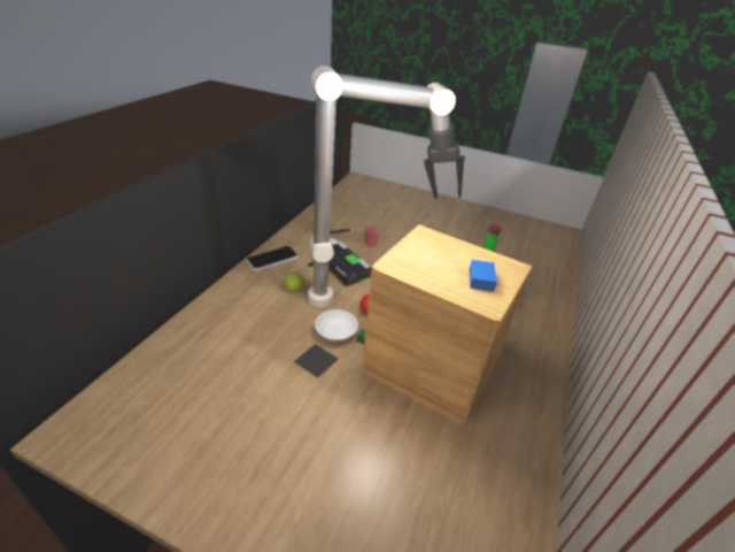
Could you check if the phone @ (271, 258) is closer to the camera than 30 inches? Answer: No
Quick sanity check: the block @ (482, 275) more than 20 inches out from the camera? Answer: Yes
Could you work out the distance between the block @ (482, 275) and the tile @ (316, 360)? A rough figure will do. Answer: The block @ (482, 275) and the tile @ (316, 360) are 19 inches apart.
